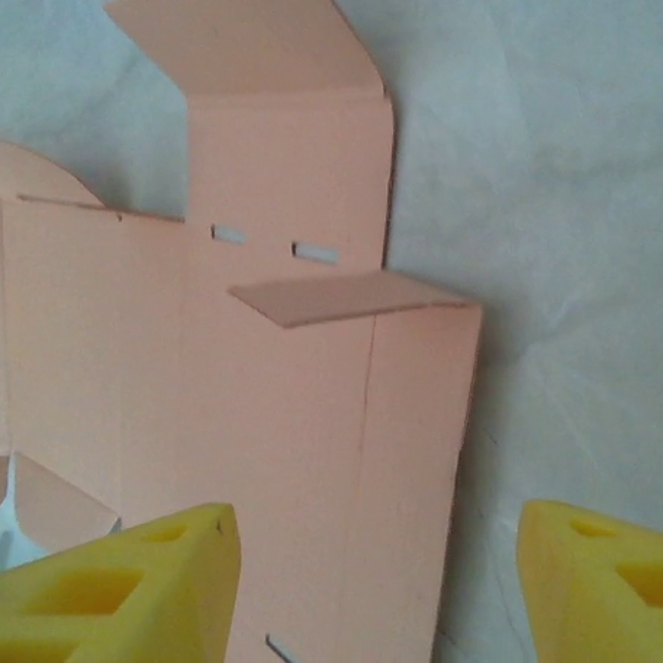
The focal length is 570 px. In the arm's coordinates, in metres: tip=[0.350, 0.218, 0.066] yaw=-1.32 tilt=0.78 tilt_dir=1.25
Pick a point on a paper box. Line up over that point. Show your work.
Paper box: at (160, 366)
Going straight down, the gripper lands at: (523, 452)
Gap right in the image ≈ -0.161 m
Gap up in the image ≈ 0.006 m
Image right, in the arm's axes = (cos(yaw), sin(yaw)) = (cos(-1.32), sin(-1.32)) = (0.248, -0.969)
Image up, in the arm's axes = (-sin(yaw), cos(yaw)) = (0.969, 0.248)
Move = gap right × image right + gap up × image up = -0.161 × (0.248, -0.969) + 0.006 × (0.969, 0.248) = (-0.034, 0.157) m
Goal = tip + move = (0.350, 0.218) + (-0.034, 0.157) = (0.316, 0.375) m
Length of the move = √((-0.034)² + 0.157²) = 0.161 m
Lined up before moving (within 0.02 m)? 0.161 ≥ 0.02, so no
